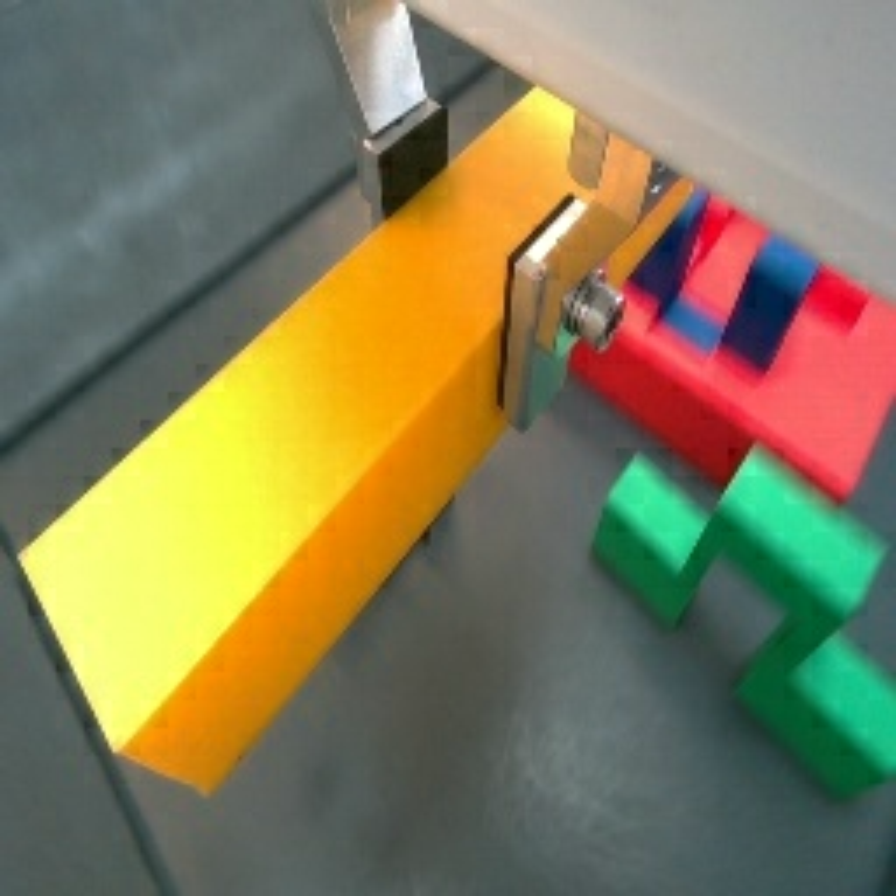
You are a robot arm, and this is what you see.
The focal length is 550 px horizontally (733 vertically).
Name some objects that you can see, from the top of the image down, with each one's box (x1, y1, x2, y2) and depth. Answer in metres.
- blue block: [630, 189, 710, 312], 0.355 m
- red block: [570, 214, 896, 500], 0.326 m
- blue block: [721, 238, 819, 371], 0.303 m
- blue block: [662, 298, 721, 354], 0.378 m

